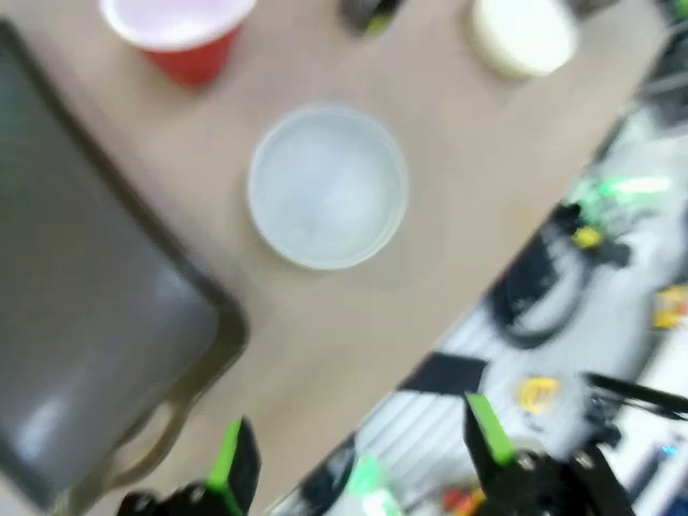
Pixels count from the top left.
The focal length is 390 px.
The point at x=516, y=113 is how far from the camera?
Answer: ~0.324m.
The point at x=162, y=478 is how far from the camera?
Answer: ~0.274m.
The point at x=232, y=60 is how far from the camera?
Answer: ~0.252m.
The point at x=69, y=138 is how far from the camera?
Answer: ~0.227m.
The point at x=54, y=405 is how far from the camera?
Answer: ~0.239m.
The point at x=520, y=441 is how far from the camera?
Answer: ~0.597m.
